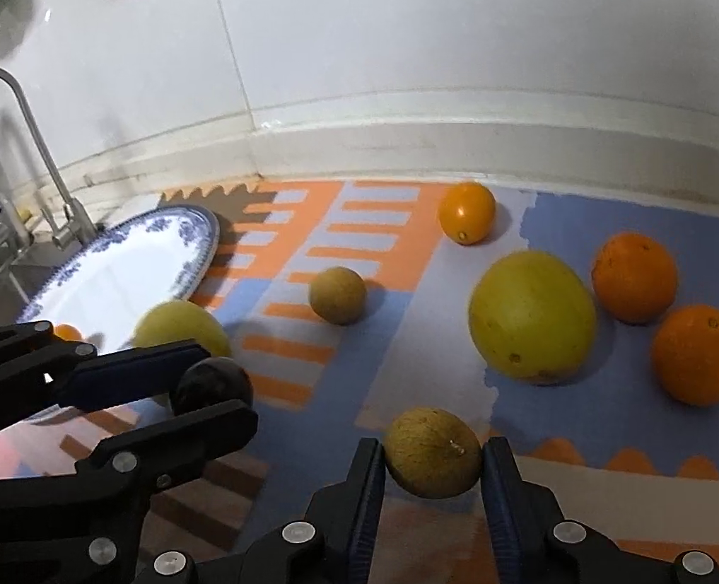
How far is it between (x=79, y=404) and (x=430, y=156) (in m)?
0.271

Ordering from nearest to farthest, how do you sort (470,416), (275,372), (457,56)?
(470,416) → (275,372) → (457,56)

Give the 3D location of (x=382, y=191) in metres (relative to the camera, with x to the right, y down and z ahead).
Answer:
(0.015, -0.070, 0.297)

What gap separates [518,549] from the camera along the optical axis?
66mm

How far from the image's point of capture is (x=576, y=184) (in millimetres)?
269

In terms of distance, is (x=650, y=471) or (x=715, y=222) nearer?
(x=650, y=471)

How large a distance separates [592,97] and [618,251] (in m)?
0.145

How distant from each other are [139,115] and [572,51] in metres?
0.420

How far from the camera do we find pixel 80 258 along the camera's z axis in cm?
35.0

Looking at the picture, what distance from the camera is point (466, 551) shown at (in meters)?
0.117

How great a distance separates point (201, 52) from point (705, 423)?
0.439 metres

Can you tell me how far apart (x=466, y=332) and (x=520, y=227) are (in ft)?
0.286

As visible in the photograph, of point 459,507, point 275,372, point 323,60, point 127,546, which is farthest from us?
point 323,60

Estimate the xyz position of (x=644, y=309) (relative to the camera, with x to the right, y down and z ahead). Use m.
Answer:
(0.117, 0.005, 0.153)

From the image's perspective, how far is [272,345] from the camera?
0.213 metres

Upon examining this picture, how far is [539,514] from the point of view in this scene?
77mm

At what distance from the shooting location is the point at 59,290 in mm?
326

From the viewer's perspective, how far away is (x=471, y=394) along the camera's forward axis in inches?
6.44

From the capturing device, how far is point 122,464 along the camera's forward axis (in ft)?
0.311

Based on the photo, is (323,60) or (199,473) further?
(323,60)

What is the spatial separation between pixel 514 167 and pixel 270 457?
0.242 meters

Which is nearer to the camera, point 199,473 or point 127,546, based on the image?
point 127,546

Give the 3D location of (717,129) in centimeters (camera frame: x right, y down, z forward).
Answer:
(22.8, -11.8, 20.2)
